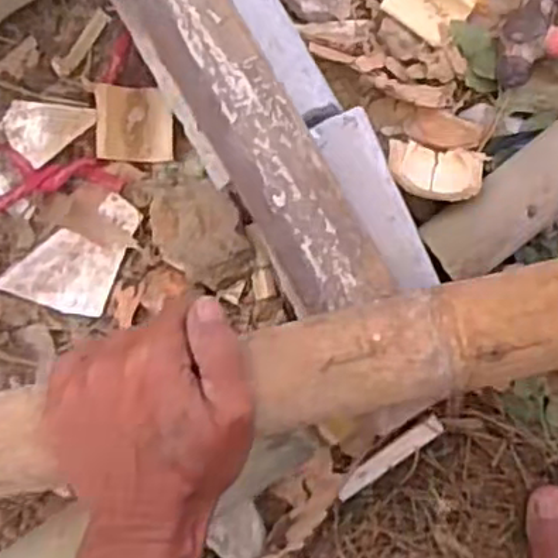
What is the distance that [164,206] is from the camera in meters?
0.609

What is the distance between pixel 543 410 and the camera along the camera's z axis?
22.04 inches

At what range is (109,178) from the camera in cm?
62.5

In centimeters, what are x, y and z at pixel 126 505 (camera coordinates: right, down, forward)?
(-7.4, 11.2, 44.3)

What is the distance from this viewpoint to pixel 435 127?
1.858 feet

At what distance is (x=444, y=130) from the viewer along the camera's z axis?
0.566 meters

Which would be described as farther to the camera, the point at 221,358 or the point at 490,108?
the point at 490,108

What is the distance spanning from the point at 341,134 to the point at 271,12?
0.324 ft

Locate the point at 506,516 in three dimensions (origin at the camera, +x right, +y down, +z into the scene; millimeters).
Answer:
(162, 166, 571)

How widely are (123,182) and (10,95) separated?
0.115 meters

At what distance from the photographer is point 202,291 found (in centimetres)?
61.0

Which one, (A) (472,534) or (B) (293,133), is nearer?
(B) (293,133)

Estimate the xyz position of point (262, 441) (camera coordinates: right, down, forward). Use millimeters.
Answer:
(-7, 95, 505)

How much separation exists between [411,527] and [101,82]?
1.301 feet

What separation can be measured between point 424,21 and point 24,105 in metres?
0.312

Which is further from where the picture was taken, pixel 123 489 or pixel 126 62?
pixel 126 62

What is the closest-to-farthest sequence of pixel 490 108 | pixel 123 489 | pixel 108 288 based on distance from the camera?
pixel 123 489 < pixel 490 108 < pixel 108 288

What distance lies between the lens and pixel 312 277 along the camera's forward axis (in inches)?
18.92

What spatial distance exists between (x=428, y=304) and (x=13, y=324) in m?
0.348

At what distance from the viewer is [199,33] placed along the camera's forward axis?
0.477 m

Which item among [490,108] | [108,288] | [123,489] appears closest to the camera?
[123,489]

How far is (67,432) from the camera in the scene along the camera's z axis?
1.505ft

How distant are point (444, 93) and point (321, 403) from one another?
0.246 m
